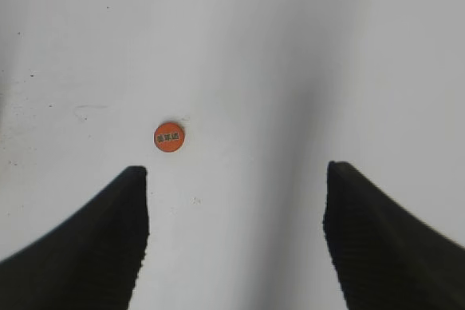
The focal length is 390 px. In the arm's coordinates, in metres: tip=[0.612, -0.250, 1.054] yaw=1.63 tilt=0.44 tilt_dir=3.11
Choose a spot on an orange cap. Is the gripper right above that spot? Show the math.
Orange cap: pixel (169, 136)
Where the gripper would land: (221, 141)
Gap right in the image: about -0.052 m
Gap up in the image: about 0.006 m
Image right, in the arm's axes = (cos(yaw), sin(yaw)) = (cos(1.63), sin(1.63)) = (-0.059, 0.998)
Image up, in the arm's axes = (-sin(yaw), cos(yaw)) = (-0.998, -0.059)
Move = gap right * image right + gap up * image up = -0.052 * (-0.059, 0.998) + 0.006 * (-0.998, -0.059) = (-0.003, -0.052) m
New position = tip + move = (0.612, -0.250) + (-0.003, -0.052) = (0.609, -0.302) m
Length of the move = sqrt((-0.003)^2 + (-0.052)^2) = 0.052 m
Lined up (within 0.02 m)? 0.052 >= 0.02, so no
